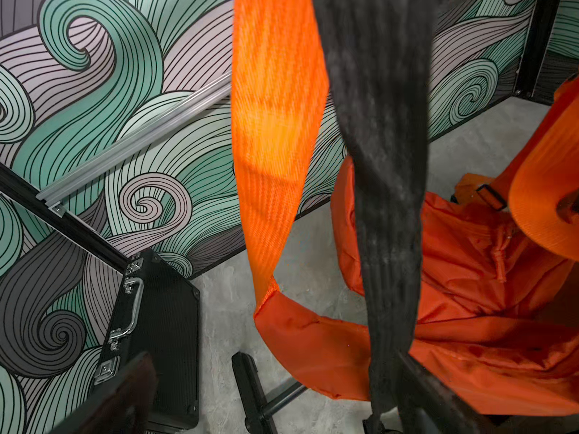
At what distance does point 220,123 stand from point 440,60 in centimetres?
56.3

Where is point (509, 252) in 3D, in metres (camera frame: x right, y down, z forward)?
(0.231, 0.036, 0.276)

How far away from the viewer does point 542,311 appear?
250mm

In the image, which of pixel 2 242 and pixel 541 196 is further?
pixel 2 242

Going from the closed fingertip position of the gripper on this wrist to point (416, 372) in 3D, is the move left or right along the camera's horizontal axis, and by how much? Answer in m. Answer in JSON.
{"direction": "right", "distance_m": 0.047}

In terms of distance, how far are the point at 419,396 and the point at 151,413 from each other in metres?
0.451

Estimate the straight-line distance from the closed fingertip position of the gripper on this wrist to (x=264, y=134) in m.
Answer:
0.085

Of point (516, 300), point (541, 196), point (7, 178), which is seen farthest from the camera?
point (7, 178)

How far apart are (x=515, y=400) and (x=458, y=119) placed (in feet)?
2.540

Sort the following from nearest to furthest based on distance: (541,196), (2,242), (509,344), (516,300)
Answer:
(541,196) → (509,344) → (516,300) → (2,242)

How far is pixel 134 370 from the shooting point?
3.01 inches

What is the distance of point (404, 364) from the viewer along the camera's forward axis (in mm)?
85

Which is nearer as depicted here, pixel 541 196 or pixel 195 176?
pixel 541 196

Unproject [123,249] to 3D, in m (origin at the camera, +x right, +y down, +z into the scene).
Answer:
(-0.458, 0.085, 0.637)

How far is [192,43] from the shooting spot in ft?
1.494

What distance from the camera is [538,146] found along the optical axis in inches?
6.67

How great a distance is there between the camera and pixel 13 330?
0.359 metres

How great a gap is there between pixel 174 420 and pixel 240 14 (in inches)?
21.41

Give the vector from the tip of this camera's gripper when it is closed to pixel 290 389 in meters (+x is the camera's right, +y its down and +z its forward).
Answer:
(0.008, 0.239, 0.341)

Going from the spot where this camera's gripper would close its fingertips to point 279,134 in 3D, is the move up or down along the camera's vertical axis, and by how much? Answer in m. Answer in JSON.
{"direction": "up", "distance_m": 0.084}

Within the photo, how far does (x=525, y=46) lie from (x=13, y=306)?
1258 mm

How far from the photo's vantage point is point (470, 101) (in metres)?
0.737

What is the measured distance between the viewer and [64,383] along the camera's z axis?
0.392 meters

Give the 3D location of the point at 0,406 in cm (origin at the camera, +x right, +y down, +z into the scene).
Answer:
(-40.8, 25.0, 30.6)

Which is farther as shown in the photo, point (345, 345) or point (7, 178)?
point (7, 178)

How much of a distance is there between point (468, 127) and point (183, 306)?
869 mm

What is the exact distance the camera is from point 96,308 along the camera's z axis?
0.518 m
